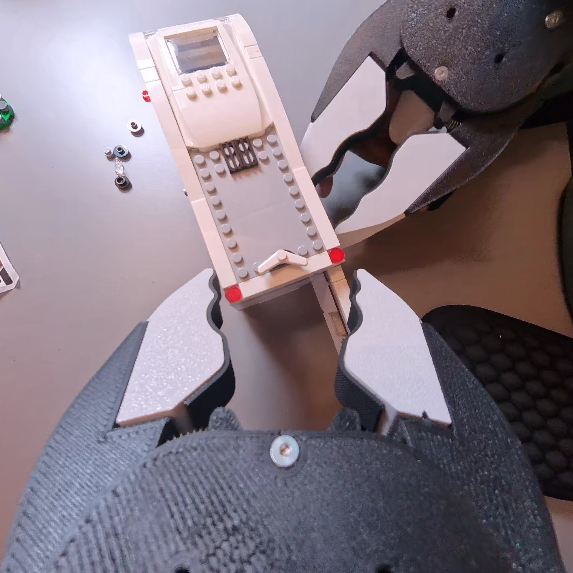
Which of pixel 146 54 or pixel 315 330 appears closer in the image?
pixel 146 54

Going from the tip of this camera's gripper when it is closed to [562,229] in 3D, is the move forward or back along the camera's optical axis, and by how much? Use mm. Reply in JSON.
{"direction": "forward", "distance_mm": 94}

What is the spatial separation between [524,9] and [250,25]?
0.766 ft

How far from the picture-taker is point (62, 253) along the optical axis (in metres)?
0.184

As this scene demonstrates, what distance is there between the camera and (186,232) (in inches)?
7.80

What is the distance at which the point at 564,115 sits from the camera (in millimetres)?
254

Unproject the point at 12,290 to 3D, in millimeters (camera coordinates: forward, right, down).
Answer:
(176, -201, 3)

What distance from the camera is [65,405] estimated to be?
0.169 m

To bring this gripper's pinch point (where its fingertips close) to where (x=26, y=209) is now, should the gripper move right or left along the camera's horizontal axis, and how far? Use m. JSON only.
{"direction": "left", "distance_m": 0.201}

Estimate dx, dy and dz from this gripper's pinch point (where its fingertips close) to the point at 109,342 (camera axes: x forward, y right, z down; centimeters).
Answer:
(3.4, -13.2, 5.1)

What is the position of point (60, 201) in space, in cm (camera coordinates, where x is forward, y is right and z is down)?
(19.0, -17.9, -6.7)

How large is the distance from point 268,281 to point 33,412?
0.194 m

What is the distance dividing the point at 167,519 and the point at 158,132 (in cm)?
25.7

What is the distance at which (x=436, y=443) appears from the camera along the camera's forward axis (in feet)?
0.180

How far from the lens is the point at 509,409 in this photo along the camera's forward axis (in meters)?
0.186

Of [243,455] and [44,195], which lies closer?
[243,455]

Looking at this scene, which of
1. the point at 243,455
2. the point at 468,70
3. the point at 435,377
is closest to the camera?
the point at 243,455

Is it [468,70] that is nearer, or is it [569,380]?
[468,70]

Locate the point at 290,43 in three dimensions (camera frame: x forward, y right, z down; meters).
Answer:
(0.237, 0.004, -0.240)

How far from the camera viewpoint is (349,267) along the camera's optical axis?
8.26 inches

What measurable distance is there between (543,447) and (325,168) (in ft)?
0.861

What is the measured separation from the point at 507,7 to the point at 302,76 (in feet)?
0.563

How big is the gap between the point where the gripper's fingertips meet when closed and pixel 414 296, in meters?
0.134

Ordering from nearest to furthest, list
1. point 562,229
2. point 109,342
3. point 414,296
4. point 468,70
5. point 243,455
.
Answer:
point 243,455, point 468,70, point 109,342, point 414,296, point 562,229

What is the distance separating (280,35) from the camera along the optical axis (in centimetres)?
23.8

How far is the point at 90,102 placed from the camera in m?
0.205

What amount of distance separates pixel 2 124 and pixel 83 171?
7.0 centimetres
